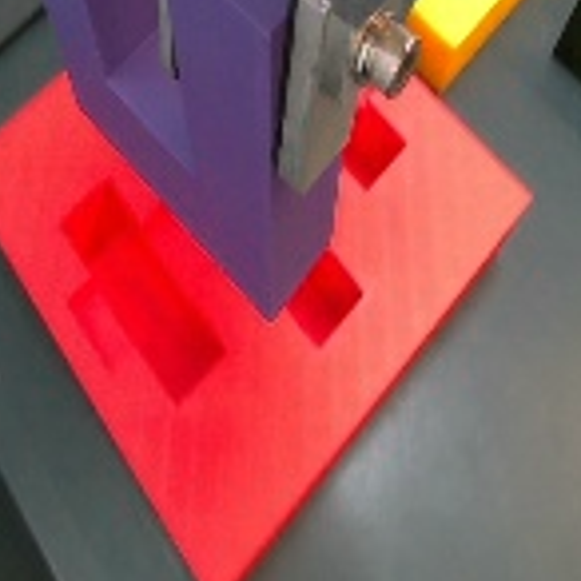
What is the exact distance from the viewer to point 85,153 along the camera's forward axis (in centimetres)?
34.6

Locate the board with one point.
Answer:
(312, 364)

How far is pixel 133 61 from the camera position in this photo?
195 millimetres

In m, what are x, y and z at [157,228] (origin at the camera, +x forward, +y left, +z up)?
(0.345, 0.075, 0.026)

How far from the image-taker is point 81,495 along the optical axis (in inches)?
13.50

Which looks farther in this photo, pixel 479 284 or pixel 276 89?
pixel 479 284

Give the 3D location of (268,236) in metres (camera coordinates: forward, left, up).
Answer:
(0.167, 0.006, 0.011)

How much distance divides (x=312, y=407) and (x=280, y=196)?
0.543 ft

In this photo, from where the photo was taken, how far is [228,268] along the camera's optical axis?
0.203m

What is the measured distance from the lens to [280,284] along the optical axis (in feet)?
0.632

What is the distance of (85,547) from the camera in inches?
13.20

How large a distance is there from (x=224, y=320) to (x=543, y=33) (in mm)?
290

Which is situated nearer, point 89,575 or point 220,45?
point 220,45

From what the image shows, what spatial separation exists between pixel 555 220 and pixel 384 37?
1.084ft

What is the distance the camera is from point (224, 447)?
0.996 ft

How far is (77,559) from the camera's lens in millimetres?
333

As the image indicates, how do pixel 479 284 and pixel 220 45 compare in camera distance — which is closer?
pixel 220 45

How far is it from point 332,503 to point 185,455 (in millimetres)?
92
